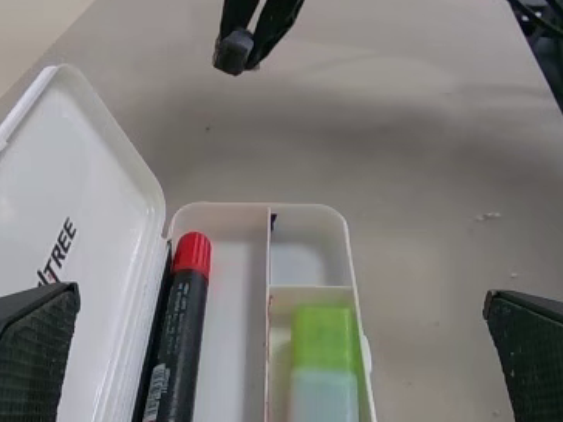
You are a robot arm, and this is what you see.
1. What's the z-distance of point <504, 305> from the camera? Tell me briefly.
Estimated at 9.9 centimeters.
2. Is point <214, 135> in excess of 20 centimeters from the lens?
yes
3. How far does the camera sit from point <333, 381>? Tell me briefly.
Roughly 21.3 centimeters from the viewpoint.
